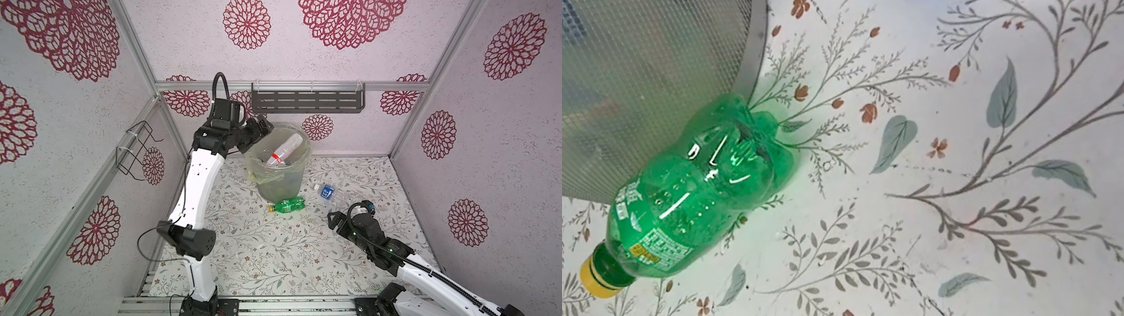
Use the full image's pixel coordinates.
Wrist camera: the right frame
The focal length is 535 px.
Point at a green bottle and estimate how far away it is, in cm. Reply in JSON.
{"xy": [693, 192], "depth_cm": 29.4}
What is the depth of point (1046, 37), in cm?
25.2
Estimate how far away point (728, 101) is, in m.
0.309
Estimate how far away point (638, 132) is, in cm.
32.5
